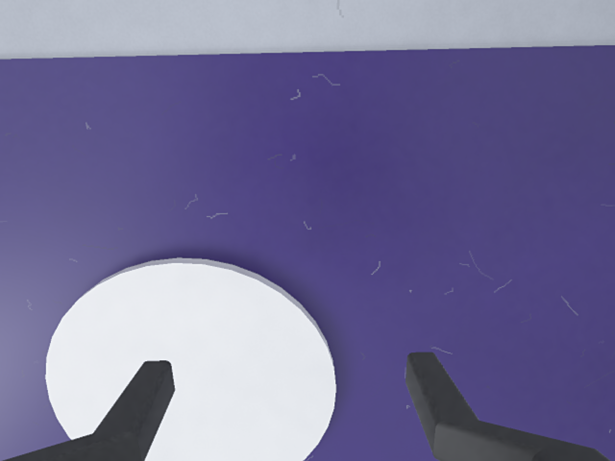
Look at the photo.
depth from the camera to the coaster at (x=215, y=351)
136 millimetres.

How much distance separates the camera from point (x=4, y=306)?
Somewhere near 133 millimetres.

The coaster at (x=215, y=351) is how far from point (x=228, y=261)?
It comes to 32 millimetres.

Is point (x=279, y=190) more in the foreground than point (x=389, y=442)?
Yes.

